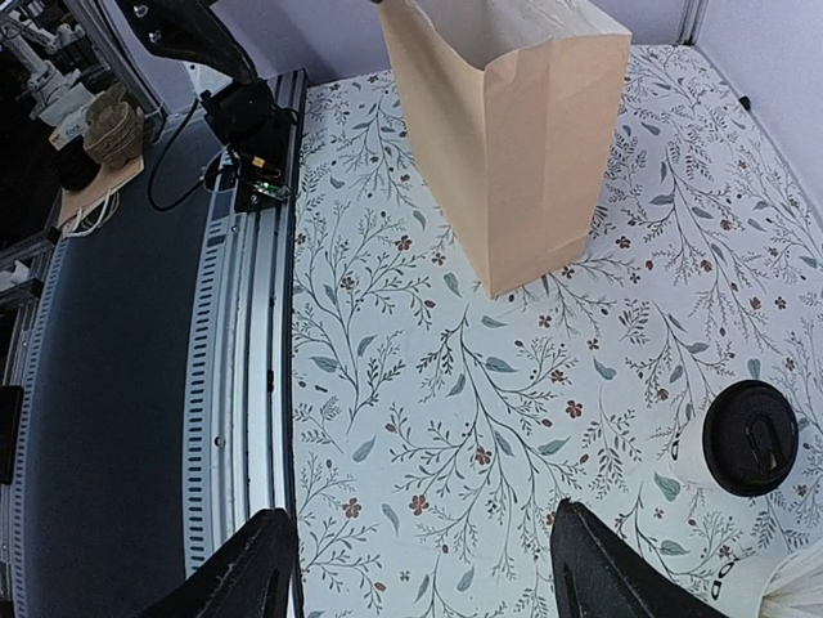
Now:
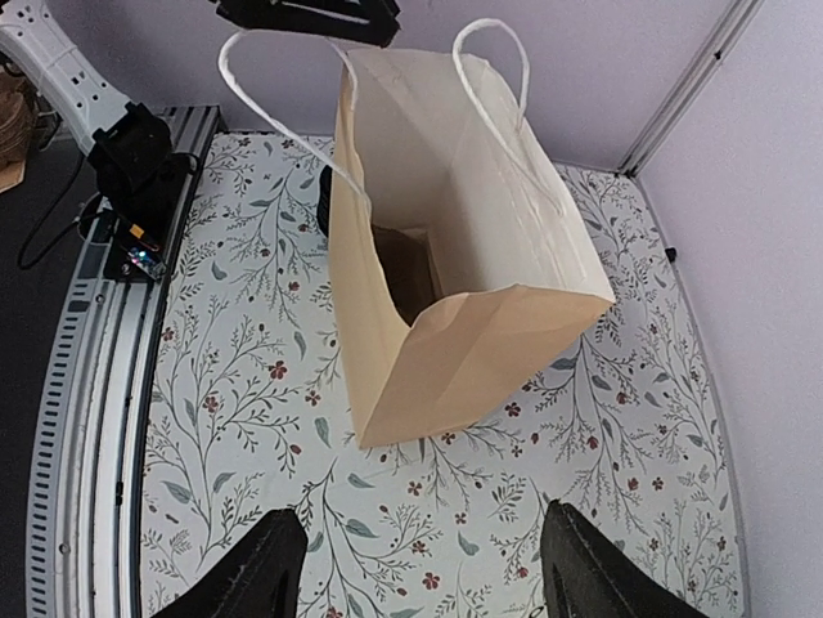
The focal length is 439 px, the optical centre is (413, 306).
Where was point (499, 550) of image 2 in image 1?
[636, 372]
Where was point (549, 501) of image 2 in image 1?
[676, 322]
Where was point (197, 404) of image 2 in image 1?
[335, 286]
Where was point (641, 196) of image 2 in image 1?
[703, 58]
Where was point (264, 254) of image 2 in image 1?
[373, 160]
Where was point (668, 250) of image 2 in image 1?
[741, 99]
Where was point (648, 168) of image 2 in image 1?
[703, 34]
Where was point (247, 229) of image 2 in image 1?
[355, 147]
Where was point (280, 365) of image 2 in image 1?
[405, 238]
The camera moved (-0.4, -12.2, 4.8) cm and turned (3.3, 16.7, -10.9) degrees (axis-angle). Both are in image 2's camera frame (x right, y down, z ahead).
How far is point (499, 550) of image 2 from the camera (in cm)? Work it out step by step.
Match in image 1: (636, 372)
Lens distortion: too large to triangulate
Depth by eye ~ 37.9 cm
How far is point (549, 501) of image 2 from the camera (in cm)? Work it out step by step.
Match in image 1: (676, 322)
Lens distortion: too large to triangulate
Depth by eye ~ 41.2 cm
